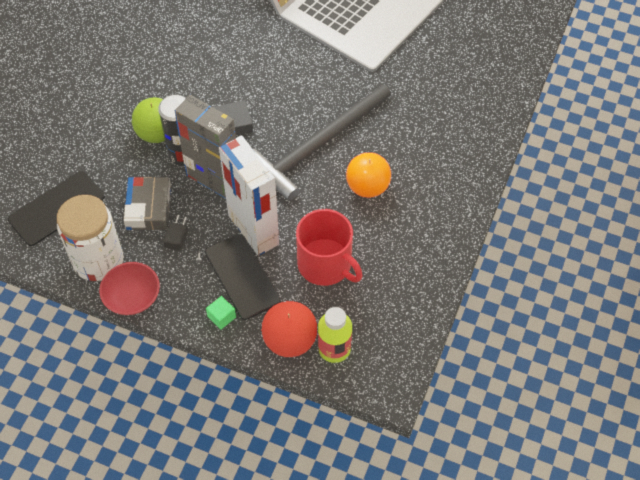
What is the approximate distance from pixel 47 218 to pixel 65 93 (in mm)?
271

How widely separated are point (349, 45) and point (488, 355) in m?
0.85

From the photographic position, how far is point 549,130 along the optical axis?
2.68 m

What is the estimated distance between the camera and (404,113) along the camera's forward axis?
5.913 ft

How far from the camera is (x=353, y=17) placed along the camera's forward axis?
190.4 cm

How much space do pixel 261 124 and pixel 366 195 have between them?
24.8cm

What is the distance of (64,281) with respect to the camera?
5.332 feet

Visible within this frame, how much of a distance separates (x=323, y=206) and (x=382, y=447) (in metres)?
0.74

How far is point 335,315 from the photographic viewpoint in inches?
58.08

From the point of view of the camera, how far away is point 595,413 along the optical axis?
226.9 cm

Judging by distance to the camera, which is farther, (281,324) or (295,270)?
(295,270)

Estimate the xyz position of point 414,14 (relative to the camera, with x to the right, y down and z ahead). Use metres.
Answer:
(0.177, -0.423, 1.909)

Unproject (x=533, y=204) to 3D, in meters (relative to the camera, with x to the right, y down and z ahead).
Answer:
(0.537, -0.089, 2.558)

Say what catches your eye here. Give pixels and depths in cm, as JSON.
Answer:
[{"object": "jar", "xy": [89, 237], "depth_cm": 151.7}, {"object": "mug", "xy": [326, 240], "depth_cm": 166.1}]

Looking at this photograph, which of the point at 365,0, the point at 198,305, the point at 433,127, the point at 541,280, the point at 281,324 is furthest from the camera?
the point at 541,280

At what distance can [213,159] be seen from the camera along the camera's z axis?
162.5cm

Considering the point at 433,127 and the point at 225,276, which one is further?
the point at 433,127

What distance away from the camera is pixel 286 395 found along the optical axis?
2.29 metres
